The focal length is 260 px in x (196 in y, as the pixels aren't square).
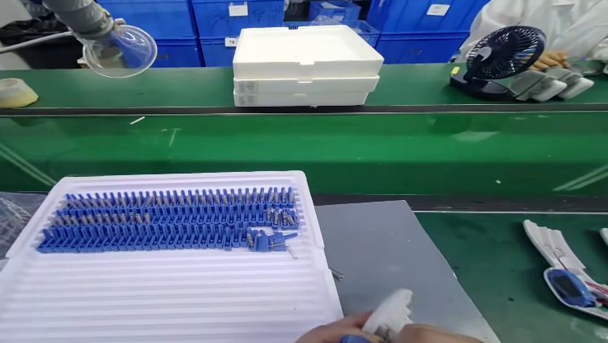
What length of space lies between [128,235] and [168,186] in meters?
0.100

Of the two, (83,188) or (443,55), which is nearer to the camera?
(83,188)

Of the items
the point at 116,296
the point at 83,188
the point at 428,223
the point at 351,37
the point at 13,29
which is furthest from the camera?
the point at 13,29

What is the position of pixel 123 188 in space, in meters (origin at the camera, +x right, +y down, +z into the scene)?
(-0.269, 0.035, 0.339)

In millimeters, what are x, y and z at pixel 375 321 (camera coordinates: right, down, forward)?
(50, 148, 219)

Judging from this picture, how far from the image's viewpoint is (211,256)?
31.5cm

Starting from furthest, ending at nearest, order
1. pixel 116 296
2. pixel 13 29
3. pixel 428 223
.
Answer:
pixel 13 29 > pixel 428 223 > pixel 116 296

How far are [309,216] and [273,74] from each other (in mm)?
431

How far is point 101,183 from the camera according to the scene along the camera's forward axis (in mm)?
339

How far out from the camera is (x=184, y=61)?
5.263ft

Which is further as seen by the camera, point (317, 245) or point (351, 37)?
point (351, 37)

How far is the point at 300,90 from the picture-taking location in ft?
1.989

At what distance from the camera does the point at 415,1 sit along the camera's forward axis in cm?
154.1

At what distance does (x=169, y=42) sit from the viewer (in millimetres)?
1441

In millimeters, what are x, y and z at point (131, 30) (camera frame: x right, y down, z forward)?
(-403, -445, 506)

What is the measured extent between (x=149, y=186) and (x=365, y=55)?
1.924 ft

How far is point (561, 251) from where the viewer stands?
1.395ft

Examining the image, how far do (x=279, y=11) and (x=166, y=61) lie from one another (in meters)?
0.843

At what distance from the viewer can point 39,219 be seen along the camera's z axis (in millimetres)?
292

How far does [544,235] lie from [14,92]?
1177mm

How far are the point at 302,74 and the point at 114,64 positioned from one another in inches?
62.92

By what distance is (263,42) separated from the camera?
0.652m

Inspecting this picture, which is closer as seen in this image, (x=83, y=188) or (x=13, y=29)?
(x=83, y=188)
